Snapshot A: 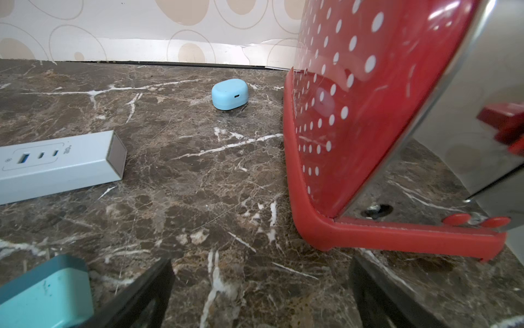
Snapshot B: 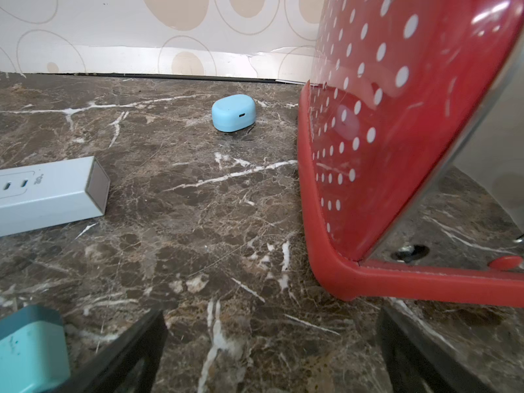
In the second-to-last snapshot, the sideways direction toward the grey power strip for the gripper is left.
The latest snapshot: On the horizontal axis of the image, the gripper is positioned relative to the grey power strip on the right.
